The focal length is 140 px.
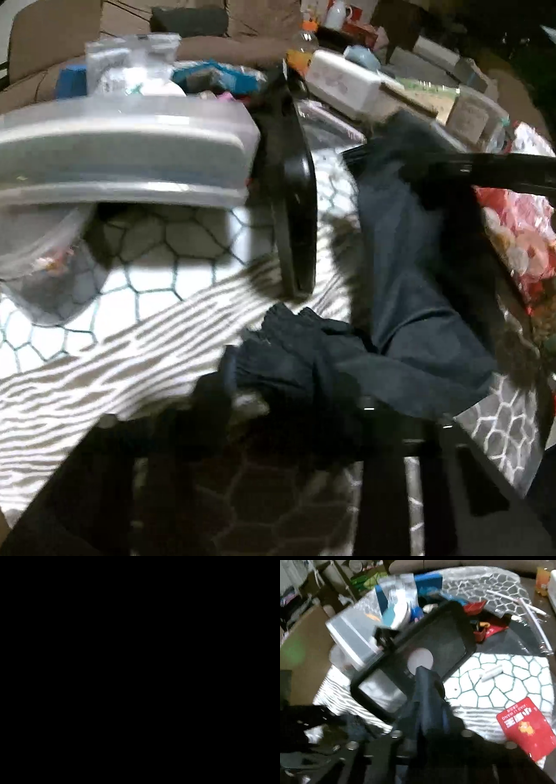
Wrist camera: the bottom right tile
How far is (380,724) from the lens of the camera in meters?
0.210

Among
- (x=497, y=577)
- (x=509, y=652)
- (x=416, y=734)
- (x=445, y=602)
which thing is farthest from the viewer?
(x=497, y=577)

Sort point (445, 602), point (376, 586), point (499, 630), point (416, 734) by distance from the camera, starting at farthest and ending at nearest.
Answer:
1. point (376, 586)
2. point (499, 630)
3. point (445, 602)
4. point (416, 734)

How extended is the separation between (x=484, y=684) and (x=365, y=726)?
0.198 metres

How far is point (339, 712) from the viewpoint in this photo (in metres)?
0.251

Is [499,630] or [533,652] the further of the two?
[499,630]

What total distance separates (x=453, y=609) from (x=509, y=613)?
0.170 metres

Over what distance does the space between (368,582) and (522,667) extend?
1576 mm

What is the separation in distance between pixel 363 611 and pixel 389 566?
861 mm

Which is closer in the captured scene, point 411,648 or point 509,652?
point 411,648

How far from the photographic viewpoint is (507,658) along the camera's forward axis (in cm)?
19.5

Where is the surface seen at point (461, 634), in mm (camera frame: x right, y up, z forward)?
(63, 56, 195)

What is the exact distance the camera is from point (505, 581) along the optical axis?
11.56 inches

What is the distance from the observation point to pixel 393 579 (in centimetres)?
23.1

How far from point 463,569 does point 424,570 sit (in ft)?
2.131

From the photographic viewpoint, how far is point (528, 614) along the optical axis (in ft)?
0.716

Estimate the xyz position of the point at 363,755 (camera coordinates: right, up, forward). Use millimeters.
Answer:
(-34, -50, 71)

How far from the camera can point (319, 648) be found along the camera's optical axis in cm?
30.7

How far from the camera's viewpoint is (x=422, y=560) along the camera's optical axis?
0.823 meters

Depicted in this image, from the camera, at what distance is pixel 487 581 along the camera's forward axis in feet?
1.089

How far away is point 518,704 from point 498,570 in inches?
18.14

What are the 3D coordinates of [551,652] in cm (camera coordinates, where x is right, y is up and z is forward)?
(22.6, 3.3, 16.1)

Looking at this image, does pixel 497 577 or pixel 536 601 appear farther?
pixel 497 577
